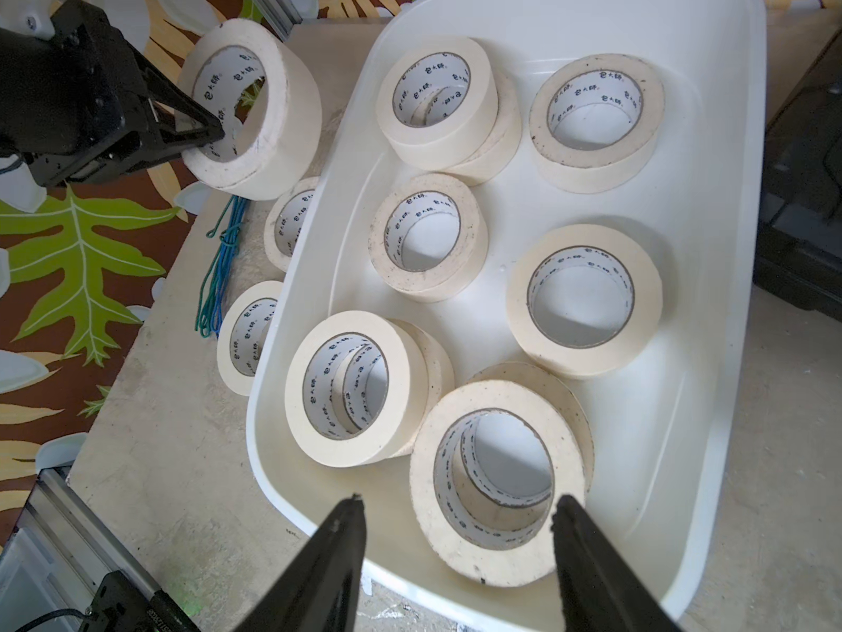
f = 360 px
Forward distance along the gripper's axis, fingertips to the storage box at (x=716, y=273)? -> About 15.2cm.
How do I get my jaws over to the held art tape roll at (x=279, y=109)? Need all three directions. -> Left by 12.8cm, up by 9.7cm, forward by 22.7cm.
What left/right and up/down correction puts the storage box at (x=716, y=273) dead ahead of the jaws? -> Right by 16.6cm, up by 0.9cm.
